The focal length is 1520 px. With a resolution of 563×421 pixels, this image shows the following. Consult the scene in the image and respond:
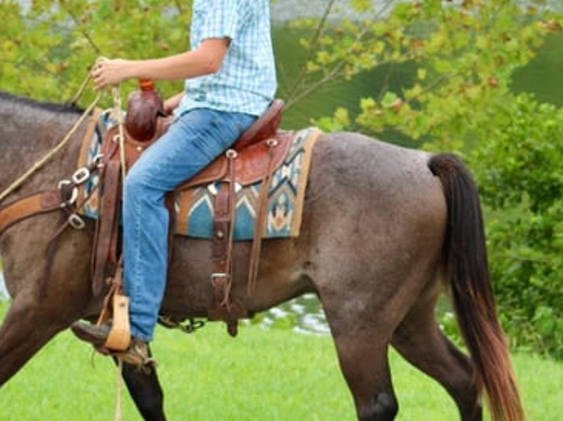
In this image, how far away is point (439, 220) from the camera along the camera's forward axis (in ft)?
24.9

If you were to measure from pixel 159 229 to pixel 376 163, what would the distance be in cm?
113

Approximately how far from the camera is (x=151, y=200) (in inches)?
289

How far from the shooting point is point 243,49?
24.2 feet

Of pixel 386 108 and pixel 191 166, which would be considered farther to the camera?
pixel 386 108

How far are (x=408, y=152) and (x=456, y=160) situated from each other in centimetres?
29

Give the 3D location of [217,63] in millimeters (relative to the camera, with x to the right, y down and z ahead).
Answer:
(-302, -695, 7182)

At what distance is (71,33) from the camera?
50.2 ft

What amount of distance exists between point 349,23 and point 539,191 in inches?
106

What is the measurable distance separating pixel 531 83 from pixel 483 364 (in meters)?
21.7

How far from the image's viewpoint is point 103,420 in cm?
1034

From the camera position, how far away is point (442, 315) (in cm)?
1759

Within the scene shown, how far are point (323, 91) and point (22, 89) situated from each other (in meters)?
12.0

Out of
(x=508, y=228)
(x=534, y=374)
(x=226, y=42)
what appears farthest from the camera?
(x=508, y=228)

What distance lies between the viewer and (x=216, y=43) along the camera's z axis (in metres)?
7.19

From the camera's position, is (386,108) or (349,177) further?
(386,108)

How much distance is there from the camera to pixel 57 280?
7.60 meters

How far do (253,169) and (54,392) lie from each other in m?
4.16

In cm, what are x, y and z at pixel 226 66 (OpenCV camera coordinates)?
(-27, -70, 738)

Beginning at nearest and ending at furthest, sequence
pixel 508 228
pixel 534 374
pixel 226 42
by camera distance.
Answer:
1. pixel 226 42
2. pixel 534 374
3. pixel 508 228

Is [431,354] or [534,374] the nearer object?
[431,354]

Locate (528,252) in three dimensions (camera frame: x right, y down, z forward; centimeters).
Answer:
(247, 43, 1539)

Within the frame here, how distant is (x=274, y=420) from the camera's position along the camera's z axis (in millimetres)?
10660
